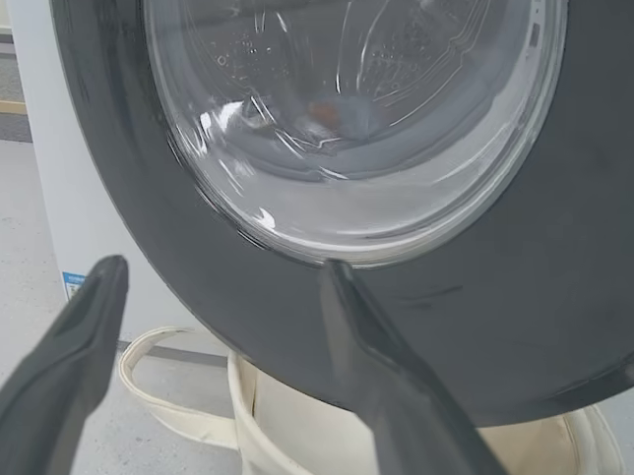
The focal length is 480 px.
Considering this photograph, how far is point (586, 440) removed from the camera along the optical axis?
16.10 inches

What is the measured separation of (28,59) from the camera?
0.40 metres

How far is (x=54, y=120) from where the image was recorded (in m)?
0.44

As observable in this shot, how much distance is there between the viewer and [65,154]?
47.1 centimetres

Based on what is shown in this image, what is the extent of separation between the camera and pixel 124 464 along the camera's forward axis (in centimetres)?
55.5

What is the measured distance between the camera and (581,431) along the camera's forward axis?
16.39 inches

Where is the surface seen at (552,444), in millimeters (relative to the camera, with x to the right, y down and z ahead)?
(196, 174, 443)

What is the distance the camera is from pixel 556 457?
43.3 cm

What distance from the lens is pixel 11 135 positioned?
1.21m

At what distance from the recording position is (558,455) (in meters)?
0.43
